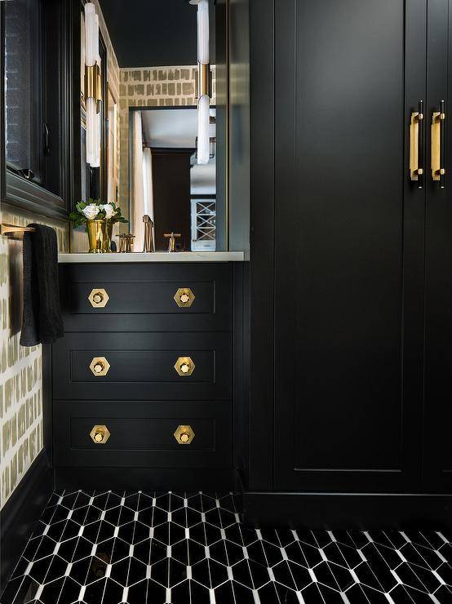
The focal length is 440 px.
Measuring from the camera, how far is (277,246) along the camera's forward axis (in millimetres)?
1459

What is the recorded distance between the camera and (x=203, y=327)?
174cm

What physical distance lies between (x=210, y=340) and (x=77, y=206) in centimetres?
86

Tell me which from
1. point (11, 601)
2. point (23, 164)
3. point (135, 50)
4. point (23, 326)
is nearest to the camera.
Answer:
point (11, 601)

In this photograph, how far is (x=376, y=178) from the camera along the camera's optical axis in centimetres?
144

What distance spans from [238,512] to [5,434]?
0.85 metres

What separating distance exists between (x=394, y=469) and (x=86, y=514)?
110 cm

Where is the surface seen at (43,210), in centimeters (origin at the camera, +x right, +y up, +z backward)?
(-69, 35, -166)

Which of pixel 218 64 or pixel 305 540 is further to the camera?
pixel 218 64

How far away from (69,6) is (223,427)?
1991mm

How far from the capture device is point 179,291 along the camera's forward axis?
173 cm

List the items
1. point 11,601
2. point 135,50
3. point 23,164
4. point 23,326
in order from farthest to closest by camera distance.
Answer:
point 135,50 → point 23,164 → point 23,326 → point 11,601

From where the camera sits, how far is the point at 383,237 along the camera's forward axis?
146 centimetres

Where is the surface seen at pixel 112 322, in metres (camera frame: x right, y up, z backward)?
(-0.45, -0.08, -1.74)

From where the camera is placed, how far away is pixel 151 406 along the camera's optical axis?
5.74 ft

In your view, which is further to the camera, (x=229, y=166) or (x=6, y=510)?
(x=229, y=166)

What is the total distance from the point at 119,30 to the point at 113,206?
2.85 feet

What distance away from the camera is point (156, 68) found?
2.09m

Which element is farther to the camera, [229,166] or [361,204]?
[229,166]

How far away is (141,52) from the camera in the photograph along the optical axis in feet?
6.90

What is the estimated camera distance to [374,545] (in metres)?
1.40

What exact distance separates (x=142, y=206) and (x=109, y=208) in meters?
0.17

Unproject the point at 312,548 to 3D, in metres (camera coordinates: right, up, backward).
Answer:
(0.28, -0.78, -1.38)
